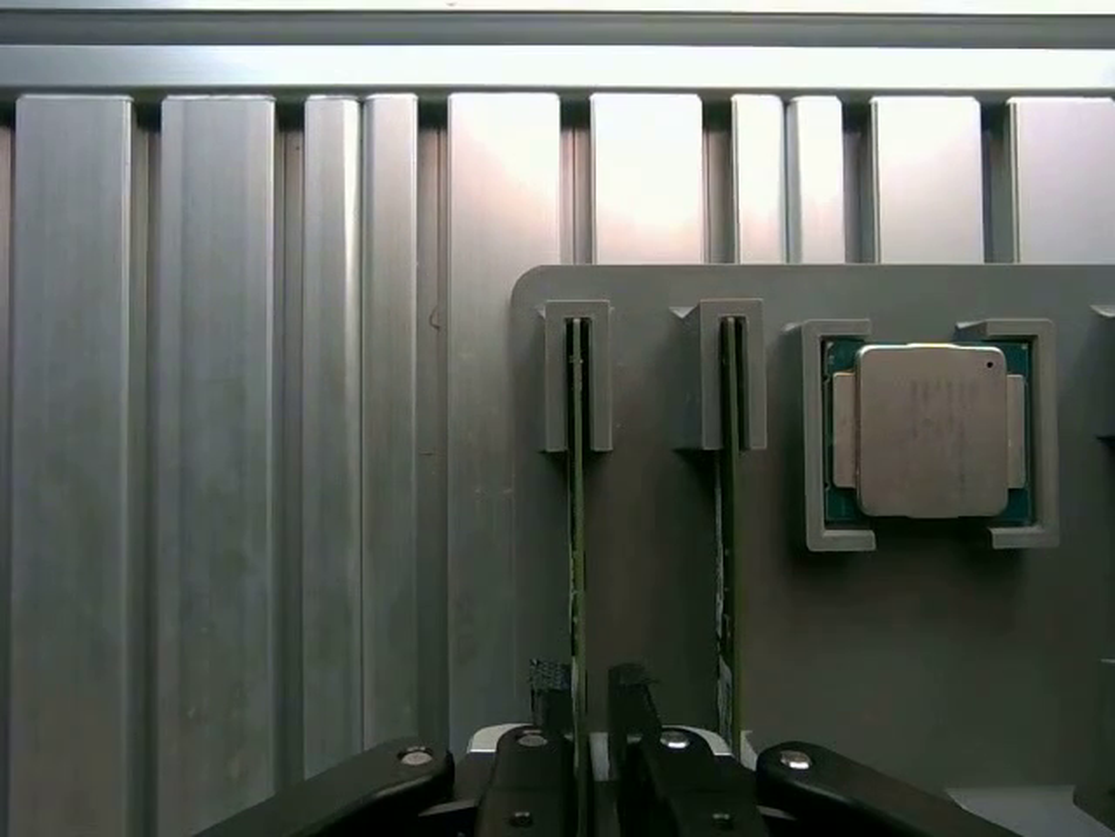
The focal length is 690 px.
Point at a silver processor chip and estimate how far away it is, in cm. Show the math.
Pixel: (931, 431)
Opposite edges: (932, 344), (932, 518)
Apparent size = 518 − 344 = 174 px
Physical size ≈ 4.3 cm
Depth = focal length × physical size ÷ apparent size = 690 × 4.3 ÷ 174 = 17.1 cm
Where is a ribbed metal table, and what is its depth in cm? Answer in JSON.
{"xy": [227, 435], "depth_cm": 18.7}
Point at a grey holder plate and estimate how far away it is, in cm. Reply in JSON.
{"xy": [661, 593], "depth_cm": 18.0}
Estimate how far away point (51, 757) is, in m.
0.184
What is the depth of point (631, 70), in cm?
19.2
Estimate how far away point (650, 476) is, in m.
0.181
